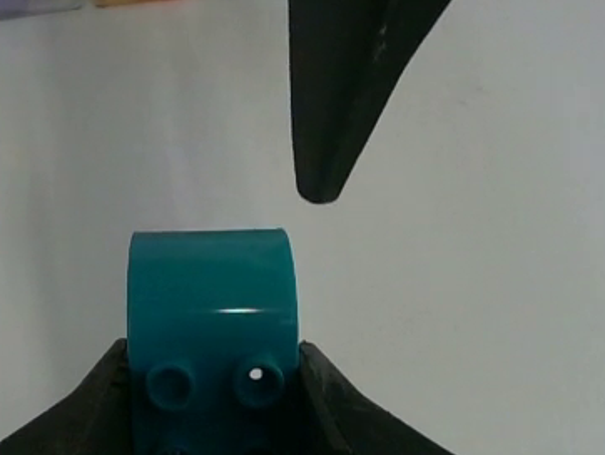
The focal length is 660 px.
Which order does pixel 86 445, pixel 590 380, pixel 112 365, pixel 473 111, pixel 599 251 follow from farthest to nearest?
pixel 473 111
pixel 599 251
pixel 590 380
pixel 112 365
pixel 86 445

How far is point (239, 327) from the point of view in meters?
0.123

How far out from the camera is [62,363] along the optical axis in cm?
32.6

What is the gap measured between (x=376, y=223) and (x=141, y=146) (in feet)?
0.474

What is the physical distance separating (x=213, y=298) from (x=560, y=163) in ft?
1.124

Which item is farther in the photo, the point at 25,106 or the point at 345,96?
the point at 25,106

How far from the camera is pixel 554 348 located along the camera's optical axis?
14.49 inches

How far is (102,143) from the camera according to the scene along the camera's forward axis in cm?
38.0

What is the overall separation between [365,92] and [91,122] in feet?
0.977

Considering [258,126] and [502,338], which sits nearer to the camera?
[502,338]

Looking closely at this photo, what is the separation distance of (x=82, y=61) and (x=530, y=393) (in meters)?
0.323

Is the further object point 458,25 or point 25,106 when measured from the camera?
point 458,25

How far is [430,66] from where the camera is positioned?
0.433m

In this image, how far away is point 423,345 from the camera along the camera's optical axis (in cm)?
35.8

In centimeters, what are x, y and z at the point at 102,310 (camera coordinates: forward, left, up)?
(34.0, 10.7, -4.4)

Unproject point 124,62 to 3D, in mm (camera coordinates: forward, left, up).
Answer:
(405, 111, 103)

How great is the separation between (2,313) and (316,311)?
16.8 cm

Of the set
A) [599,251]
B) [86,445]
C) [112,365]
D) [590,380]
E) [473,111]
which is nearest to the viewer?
[86,445]

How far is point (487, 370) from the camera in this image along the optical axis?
35.7 cm

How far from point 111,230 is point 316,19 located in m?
0.255

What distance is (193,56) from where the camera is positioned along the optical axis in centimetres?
41.3

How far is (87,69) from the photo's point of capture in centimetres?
39.9

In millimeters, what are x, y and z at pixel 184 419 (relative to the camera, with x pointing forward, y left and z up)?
(122, 22, -36)
